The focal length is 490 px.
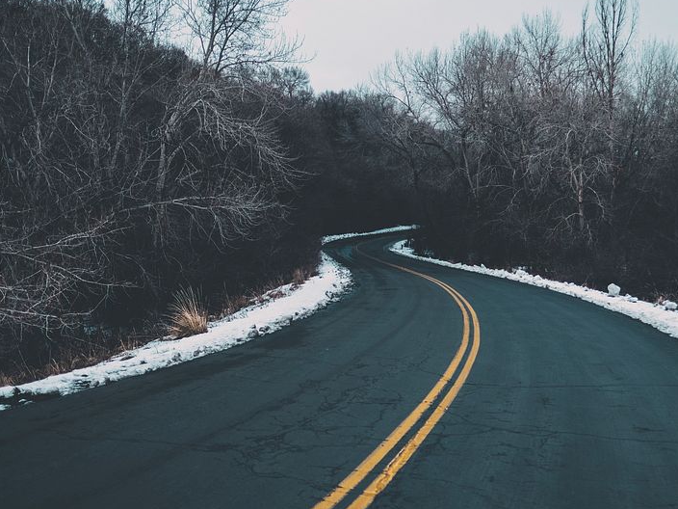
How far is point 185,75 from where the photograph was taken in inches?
679

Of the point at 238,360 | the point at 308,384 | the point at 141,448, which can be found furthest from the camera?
the point at 238,360

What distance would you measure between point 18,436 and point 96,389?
56.8 inches

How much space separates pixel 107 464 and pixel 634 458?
14.1 ft

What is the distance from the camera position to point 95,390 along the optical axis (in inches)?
233

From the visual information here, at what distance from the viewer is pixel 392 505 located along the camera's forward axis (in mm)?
3384

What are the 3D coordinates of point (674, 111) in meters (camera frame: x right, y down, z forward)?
(17.69, -7.54, 24.61)

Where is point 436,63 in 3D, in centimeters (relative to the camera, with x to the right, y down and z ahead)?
(634, -1234, 3108)

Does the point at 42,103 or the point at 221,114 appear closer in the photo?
the point at 42,103

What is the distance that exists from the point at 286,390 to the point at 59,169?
9314 millimetres

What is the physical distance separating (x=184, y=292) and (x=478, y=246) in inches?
773

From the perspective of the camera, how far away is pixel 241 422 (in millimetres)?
4863

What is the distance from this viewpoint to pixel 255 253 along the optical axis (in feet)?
68.0

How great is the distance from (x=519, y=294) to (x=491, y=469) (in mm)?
12745

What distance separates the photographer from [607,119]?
863 inches

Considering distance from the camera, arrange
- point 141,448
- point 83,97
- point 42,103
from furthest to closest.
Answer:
point 83,97
point 42,103
point 141,448

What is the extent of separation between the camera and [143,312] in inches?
593

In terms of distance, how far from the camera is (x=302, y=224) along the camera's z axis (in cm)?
2962

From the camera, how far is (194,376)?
6.50 meters

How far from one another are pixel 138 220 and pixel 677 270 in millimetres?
17930

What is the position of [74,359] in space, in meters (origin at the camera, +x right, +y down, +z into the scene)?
(-4.41, 1.75, 8.59)

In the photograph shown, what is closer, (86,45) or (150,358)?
(150,358)

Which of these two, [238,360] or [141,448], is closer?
[141,448]
